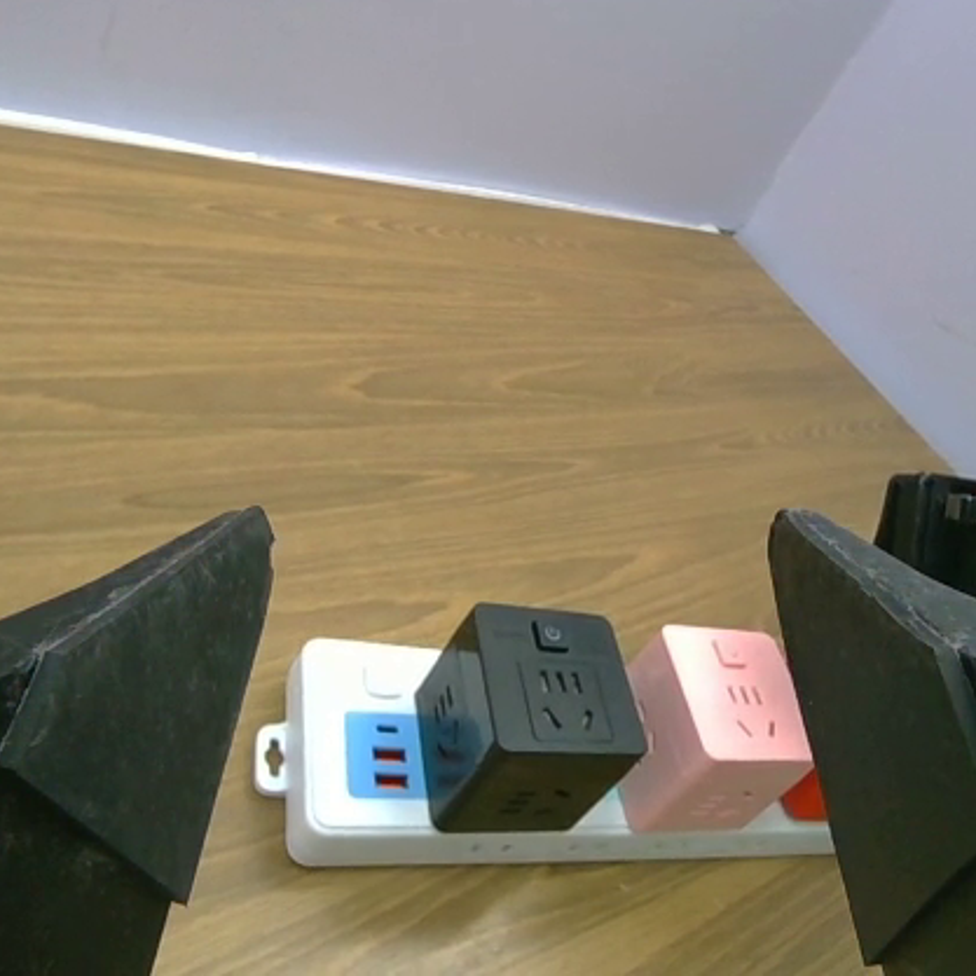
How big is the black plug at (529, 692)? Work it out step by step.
Actual size ~ 8.0 cm
Opposite edges: (528, 608), (533, 828)
Size in the image = sqrt((533 - 528)**2 + (828 - 608)**2) = 220 px
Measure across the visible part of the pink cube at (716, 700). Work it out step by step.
Actual size ~ 7.8 cm
Opposite edges: (716, 630), (716, 829)
Size in the image = 829 - 630 = 199 px
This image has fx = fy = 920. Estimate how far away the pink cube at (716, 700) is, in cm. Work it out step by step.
Depth = focal length * actual size / size in the image = 920 * 7.8 / 199 = 36.1 cm
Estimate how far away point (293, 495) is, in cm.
44.7
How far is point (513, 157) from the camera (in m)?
0.81
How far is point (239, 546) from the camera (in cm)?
13.7
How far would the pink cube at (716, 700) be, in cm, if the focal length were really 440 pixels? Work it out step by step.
Depth = focal length * actual size / size in the image = 440 * 7.8 / 199 = 17.2 cm
